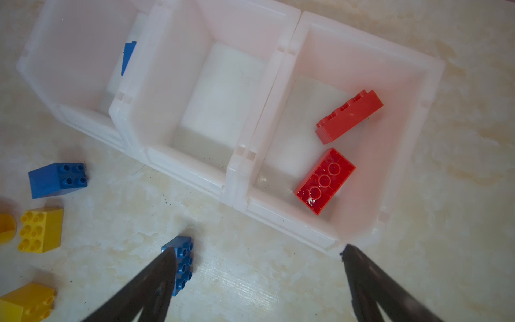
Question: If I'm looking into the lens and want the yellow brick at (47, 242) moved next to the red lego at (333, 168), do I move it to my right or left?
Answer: left

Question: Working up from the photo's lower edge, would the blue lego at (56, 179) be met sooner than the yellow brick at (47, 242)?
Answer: no

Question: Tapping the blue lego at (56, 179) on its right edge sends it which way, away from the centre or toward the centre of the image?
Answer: away from the centre

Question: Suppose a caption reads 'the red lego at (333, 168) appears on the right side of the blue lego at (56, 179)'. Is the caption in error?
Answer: no

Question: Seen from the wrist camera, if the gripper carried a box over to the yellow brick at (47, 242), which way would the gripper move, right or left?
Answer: left

